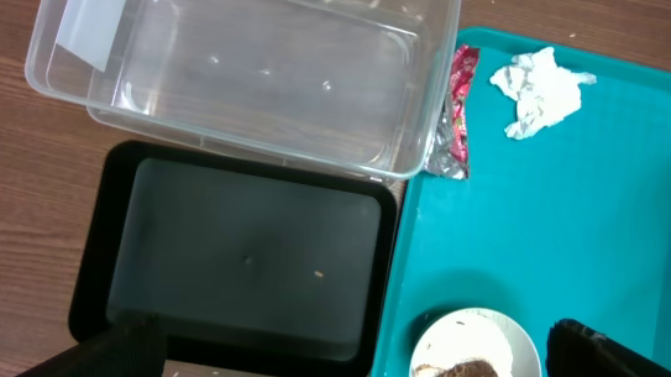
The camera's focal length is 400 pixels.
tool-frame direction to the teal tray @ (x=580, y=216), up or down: down
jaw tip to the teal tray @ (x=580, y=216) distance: 404 mm
